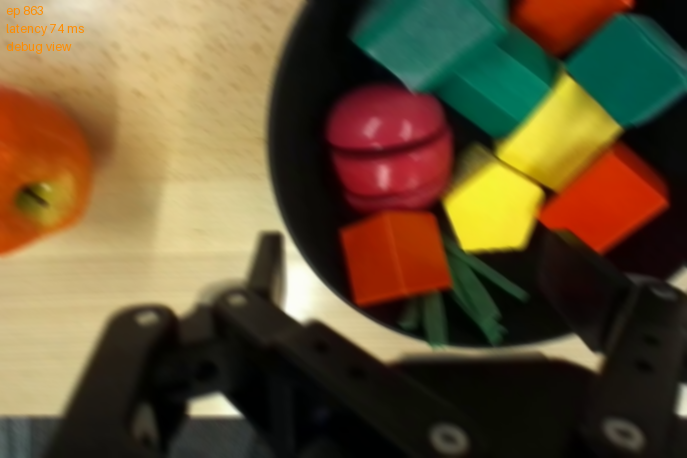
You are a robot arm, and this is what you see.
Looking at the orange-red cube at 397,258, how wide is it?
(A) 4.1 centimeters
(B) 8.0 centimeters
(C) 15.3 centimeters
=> A
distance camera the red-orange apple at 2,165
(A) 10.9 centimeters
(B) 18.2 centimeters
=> B
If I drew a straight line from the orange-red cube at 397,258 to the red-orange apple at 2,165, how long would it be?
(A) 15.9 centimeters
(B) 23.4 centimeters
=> A
